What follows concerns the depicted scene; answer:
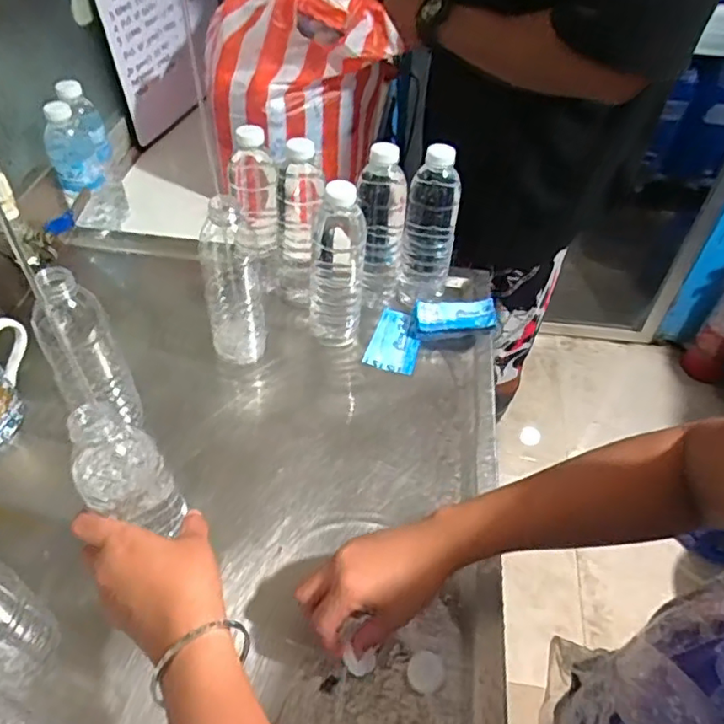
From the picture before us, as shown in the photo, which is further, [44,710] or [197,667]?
[44,710]

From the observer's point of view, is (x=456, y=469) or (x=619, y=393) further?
(x=619, y=393)

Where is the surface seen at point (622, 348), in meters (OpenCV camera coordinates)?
(0.898, -0.046, 1.998)

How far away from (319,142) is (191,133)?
0.414 m

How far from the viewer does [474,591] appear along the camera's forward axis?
544 mm

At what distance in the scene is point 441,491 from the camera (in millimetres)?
596

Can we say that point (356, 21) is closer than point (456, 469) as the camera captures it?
No

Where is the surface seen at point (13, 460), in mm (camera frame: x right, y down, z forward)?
(-382, 108, 648)

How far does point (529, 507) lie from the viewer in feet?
1.510

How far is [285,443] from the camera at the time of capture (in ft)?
2.086

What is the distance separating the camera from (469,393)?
2.232 ft

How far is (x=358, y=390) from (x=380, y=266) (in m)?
0.160

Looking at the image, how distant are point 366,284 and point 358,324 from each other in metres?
0.053

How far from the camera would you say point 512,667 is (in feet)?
4.348

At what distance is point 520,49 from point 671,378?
1534 millimetres

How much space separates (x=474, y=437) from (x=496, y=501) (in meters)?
0.176

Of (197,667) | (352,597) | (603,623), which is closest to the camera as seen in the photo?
(197,667)

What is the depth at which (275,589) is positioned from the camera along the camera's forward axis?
527 mm

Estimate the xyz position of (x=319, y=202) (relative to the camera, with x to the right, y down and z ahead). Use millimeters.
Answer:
(-46, -171, 630)

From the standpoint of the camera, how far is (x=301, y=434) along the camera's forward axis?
2.104 ft

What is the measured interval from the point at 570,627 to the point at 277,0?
1399mm

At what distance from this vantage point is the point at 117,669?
1.551 ft

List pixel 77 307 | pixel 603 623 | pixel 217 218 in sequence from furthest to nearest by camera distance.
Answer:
1. pixel 603 623
2. pixel 217 218
3. pixel 77 307
